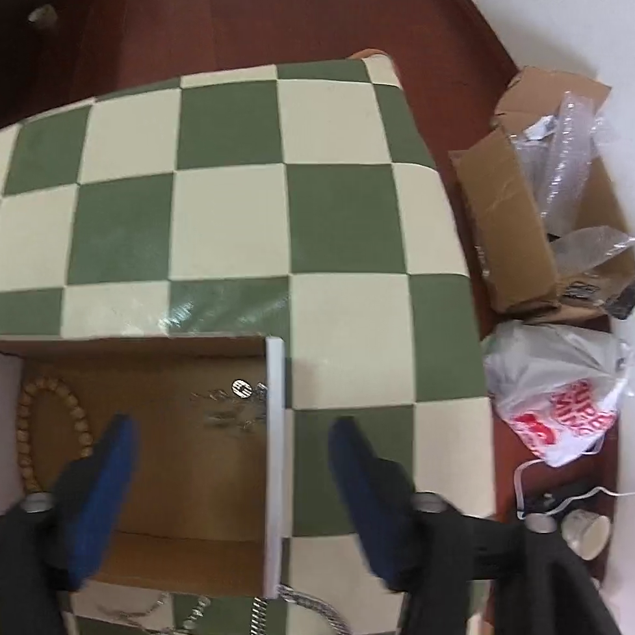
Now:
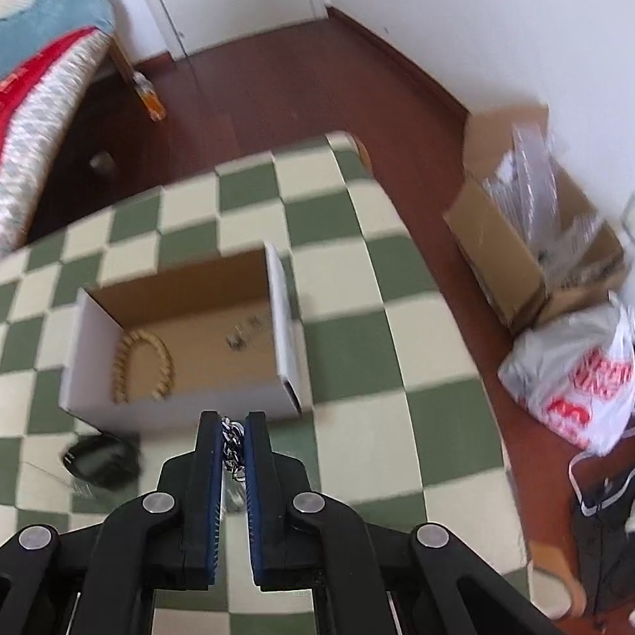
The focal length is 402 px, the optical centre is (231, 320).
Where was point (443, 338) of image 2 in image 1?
[475, 463]
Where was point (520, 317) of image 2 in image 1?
[515, 308]
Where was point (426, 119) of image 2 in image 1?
[442, 28]
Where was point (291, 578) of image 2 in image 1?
on the gripper
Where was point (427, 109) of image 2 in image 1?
[446, 17]
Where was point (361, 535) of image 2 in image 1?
on the gripper
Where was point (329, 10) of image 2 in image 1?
out of view
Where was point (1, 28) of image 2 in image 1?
out of view
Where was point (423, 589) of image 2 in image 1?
on the gripper
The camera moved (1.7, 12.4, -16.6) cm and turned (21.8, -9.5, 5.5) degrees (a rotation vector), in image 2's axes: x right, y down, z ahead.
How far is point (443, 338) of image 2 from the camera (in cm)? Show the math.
In image 1: (475, 463)
Lens distortion: too large to triangulate
Estimated depth ≈ 29.9 cm
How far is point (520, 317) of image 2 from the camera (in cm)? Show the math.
In image 1: (515, 308)
Lens distortion: too large to triangulate
Estimated depth ≈ 59.9 cm
